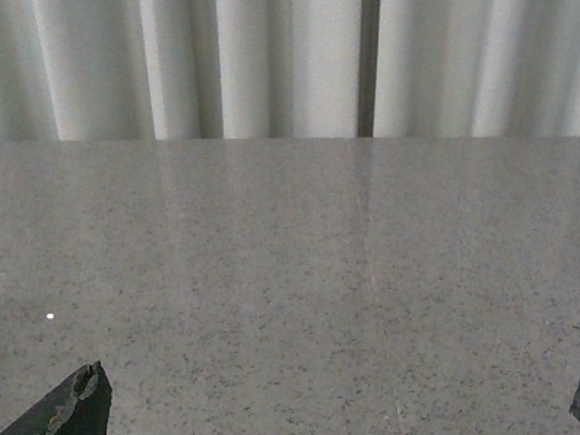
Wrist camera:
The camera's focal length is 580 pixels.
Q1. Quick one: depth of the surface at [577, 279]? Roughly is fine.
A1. 41 cm

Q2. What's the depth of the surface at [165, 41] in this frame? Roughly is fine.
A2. 65 cm

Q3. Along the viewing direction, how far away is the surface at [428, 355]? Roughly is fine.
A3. 34 cm

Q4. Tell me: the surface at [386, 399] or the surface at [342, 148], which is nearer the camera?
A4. The surface at [386, 399]

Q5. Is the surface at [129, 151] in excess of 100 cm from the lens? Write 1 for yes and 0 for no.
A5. 0

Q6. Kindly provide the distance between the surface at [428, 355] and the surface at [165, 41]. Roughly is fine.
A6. 47 cm

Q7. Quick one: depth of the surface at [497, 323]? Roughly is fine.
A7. 37 cm

